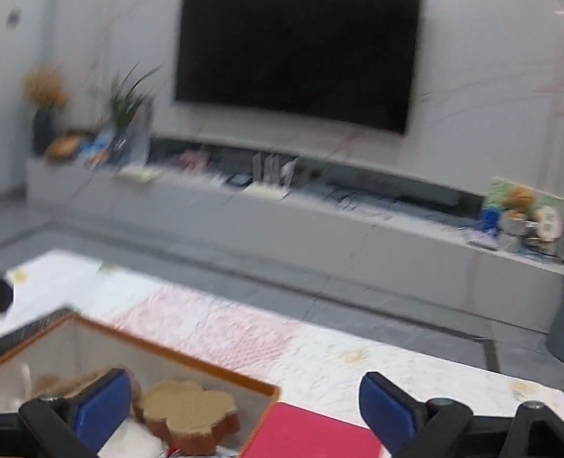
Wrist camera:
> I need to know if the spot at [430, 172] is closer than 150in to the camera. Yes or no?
Yes.
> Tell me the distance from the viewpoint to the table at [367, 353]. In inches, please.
29.1in.
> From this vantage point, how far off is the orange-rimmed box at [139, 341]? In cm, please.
50.0cm.
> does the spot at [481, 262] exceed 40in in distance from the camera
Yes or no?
Yes.
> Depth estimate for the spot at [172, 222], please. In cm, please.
227.4cm.
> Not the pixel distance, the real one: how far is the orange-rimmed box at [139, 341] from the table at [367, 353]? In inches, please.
16.6in.
